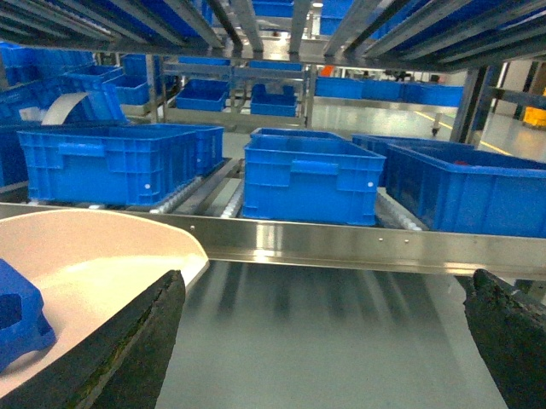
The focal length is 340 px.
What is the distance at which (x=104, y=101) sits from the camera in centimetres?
146.1

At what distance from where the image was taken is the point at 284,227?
0.747 meters

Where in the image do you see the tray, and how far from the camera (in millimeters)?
[95, 256], 345 millimeters

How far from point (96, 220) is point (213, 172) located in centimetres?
113.2

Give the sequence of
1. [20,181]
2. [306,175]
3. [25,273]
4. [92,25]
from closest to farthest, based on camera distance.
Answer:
1. [25,273]
2. [306,175]
3. [20,181]
4. [92,25]

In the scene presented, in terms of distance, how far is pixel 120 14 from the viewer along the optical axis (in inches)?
44.51

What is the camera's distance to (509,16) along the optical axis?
0.812m

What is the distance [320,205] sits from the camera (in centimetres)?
80.3

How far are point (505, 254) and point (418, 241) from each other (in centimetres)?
20.5

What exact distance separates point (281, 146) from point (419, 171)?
46.8cm

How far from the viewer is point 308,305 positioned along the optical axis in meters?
1.092

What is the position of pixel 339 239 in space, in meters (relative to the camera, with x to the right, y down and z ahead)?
(0.129, 0.061, 0.758)

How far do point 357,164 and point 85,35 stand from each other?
1353mm

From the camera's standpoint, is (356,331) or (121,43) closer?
(356,331)

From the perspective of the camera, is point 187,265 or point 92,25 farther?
point 92,25

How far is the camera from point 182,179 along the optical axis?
109.4cm

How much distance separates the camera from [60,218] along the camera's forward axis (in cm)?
34.0

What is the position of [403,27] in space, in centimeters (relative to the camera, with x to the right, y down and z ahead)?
(36.3, -54.6, 101.2)
